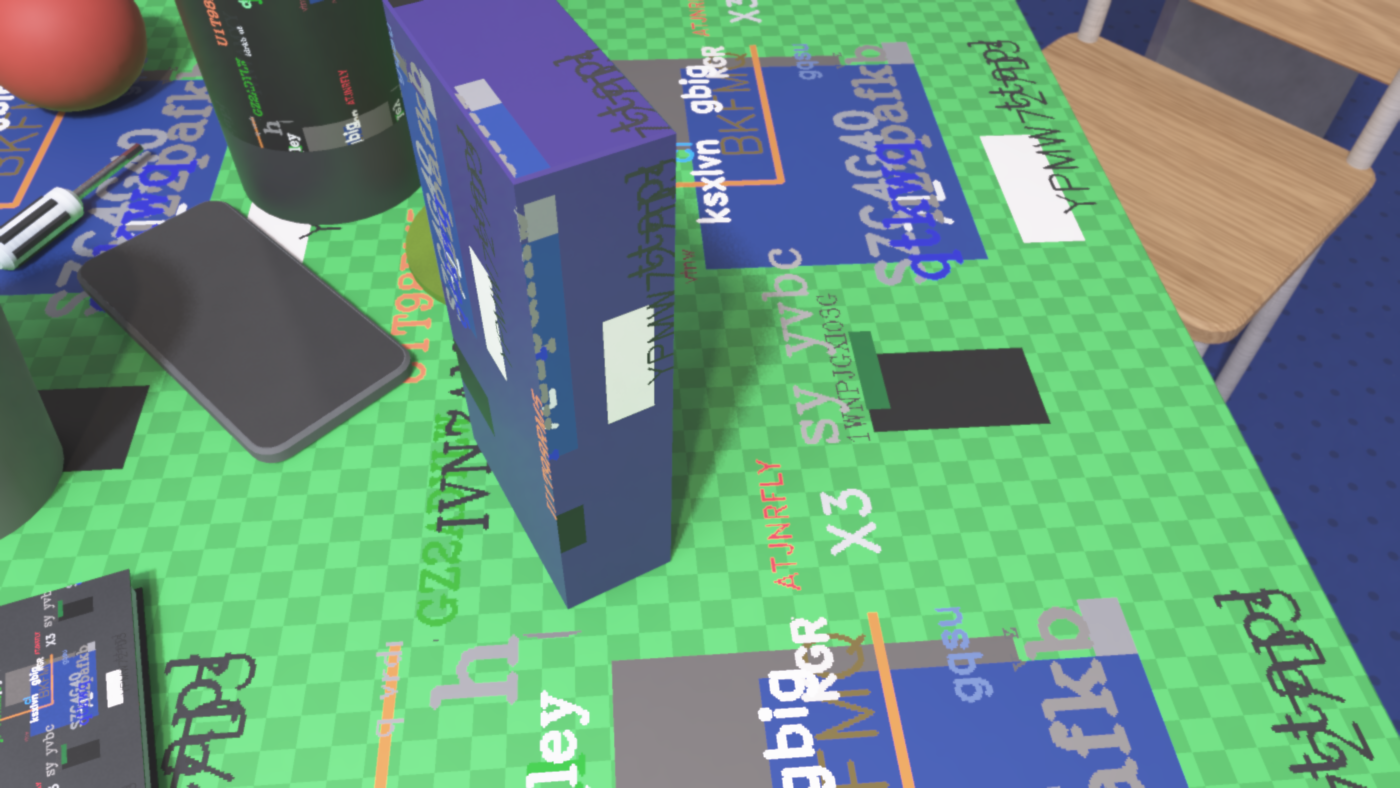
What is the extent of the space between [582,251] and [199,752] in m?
0.203

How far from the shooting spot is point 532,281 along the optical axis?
0.249 meters

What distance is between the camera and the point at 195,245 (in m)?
0.461

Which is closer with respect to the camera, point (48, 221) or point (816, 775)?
point (816, 775)

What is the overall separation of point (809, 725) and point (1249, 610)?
15.9 cm

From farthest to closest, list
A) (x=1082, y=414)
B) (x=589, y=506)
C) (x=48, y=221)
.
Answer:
1. (x=48, y=221)
2. (x=1082, y=414)
3. (x=589, y=506)

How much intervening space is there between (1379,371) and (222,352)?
1.820 meters

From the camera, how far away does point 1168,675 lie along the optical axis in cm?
35.3

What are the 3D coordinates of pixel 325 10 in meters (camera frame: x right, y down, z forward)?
(-0.143, -0.146, 0.414)

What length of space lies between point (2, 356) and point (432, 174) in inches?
6.40

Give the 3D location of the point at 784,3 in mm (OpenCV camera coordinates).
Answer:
(48, -223, 619)

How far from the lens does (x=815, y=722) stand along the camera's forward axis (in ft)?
1.112

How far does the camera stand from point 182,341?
16.74 inches

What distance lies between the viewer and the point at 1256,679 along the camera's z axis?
1.158ft

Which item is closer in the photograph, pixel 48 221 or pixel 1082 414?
pixel 1082 414

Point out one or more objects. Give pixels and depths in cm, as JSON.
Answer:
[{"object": "phone", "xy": [245, 328], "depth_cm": 43.1}, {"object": "box", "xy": [551, 272], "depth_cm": 25.0}]

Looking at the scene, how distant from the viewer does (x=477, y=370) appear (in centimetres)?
34.7

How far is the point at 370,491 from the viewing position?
1.284 feet
